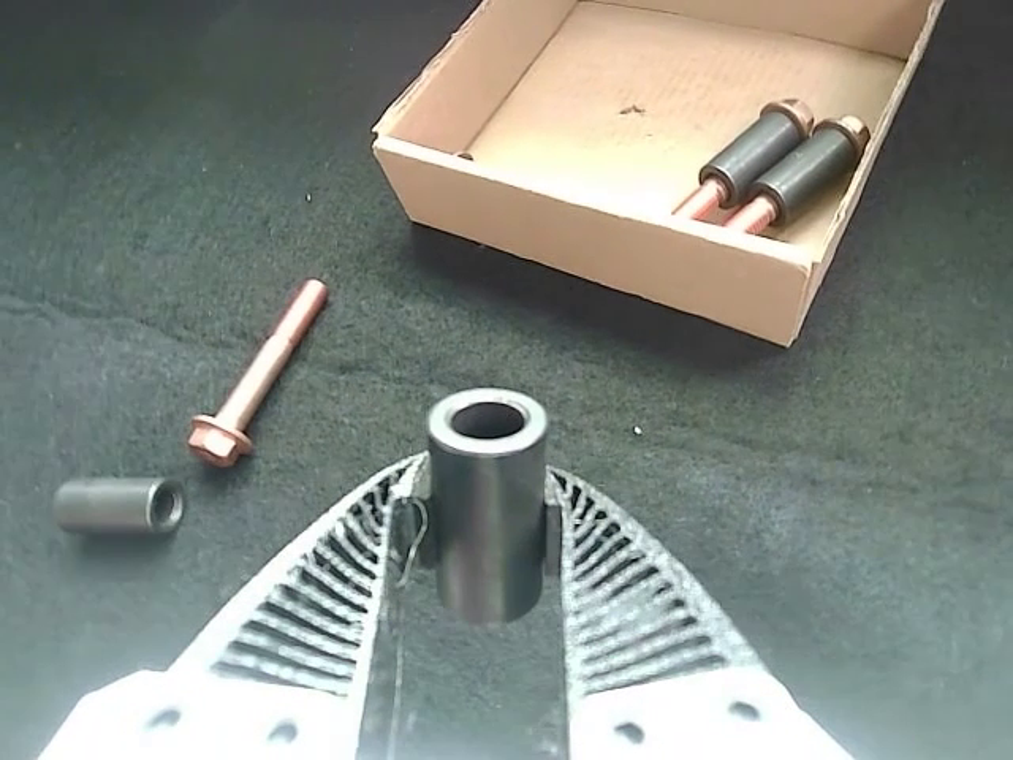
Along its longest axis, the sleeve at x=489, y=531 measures 4.0 centimetres.
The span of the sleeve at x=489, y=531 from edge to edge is 2.0 centimetres.
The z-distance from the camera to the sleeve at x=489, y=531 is 11.4 centimetres.
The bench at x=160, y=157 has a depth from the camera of 35.5 centimetres.
